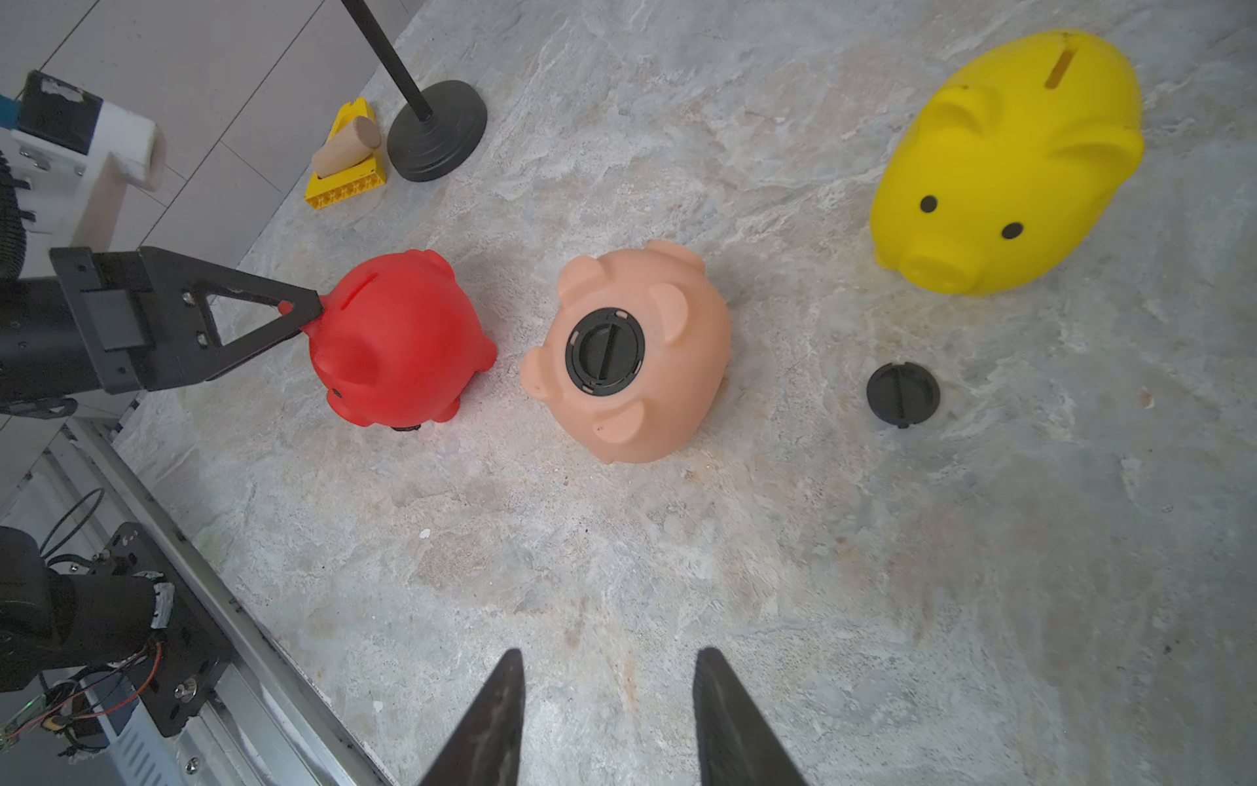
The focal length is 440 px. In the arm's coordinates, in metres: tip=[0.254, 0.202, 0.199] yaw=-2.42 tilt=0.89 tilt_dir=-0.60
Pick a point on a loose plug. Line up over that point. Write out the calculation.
Loose plug: pixel (904, 395)
Where the gripper would land: (700, 632)
Offset right in the picture ~ 0.129 m
Offset up in the picture ~ 0.124 m
Picture right, in the arm's axes = (cos(yaw), sin(yaw)) = (cos(-2.42), sin(-2.42)) = (-0.751, -0.661)
Picture up, in the arm's axes = (-sin(yaw), cos(yaw)) = (0.661, -0.751)
Move = offset right * picture right + offset up * picture up = 0.129 * (-0.751, -0.661) + 0.124 * (0.661, -0.751) = (-0.015, -0.178) m
New position = tip + move = (0.254, 0.202) + (-0.015, -0.178) = (0.239, 0.024) m
Length of the move = sqrt((-0.015)**2 + (-0.178)**2) = 0.179 m
Lined up before moving (within 0.02 m)? 0.179 >= 0.02, so no
